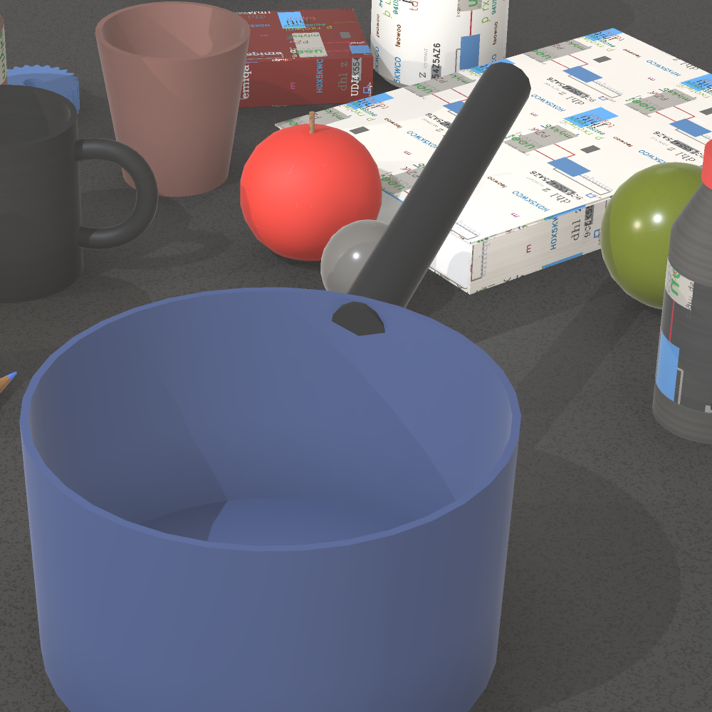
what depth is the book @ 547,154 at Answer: Somewhere near 1.108 metres.
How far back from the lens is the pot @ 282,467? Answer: That's 0.876 metres.
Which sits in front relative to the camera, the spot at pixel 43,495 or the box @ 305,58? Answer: The nearer one is the spot at pixel 43,495.
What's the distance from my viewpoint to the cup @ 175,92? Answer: Around 1.080 metres.
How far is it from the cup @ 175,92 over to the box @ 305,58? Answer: Approximately 0.140 metres.
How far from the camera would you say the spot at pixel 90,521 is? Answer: That's 0.715 metres.
